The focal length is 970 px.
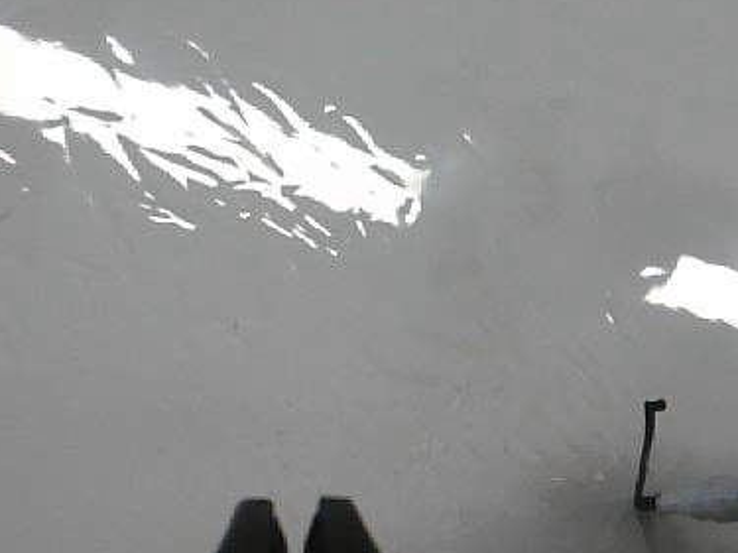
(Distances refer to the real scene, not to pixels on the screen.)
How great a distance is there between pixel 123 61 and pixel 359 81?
0.079 meters

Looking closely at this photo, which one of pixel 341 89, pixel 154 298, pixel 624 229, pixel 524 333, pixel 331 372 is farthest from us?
pixel 624 229

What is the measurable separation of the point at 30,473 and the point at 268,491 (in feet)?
0.217

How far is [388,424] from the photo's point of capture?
294 mm

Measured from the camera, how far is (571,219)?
35.4 centimetres

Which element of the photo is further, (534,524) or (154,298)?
(534,524)

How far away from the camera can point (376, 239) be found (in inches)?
11.96

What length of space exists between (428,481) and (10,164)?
153mm

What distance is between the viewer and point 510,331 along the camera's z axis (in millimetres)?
328

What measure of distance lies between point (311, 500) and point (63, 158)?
0.117 m

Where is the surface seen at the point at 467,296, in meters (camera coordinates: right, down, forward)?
(0.032, 0.006, 0.320)

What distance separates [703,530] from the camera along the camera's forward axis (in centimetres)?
36.3

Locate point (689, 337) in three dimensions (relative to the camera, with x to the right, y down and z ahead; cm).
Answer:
(12.1, 2.3, 37.8)

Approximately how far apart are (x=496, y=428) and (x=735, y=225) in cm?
15.4

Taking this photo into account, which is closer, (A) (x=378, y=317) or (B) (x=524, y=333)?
(A) (x=378, y=317)

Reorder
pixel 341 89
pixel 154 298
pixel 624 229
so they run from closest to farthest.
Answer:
pixel 154 298 < pixel 341 89 < pixel 624 229

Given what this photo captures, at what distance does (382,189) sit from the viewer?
308 mm

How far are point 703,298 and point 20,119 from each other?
0.264 m

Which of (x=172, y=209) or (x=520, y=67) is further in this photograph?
(x=520, y=67)

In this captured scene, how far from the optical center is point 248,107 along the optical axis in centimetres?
28.6

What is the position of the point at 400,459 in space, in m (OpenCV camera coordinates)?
(0.009, 0.055, 0.294)

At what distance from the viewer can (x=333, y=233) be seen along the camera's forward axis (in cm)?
29.5

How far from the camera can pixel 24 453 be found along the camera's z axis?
232 millimetres
